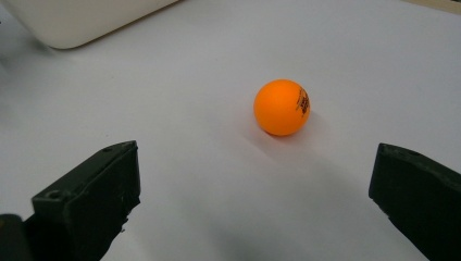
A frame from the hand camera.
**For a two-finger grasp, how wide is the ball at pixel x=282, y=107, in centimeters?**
3.8 centimeters.

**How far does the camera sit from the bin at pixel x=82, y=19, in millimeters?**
245 millimeters.

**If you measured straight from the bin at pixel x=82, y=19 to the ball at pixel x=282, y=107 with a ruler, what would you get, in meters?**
0.231 meters.

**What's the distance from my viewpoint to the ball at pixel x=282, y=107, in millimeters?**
157 millimeters.

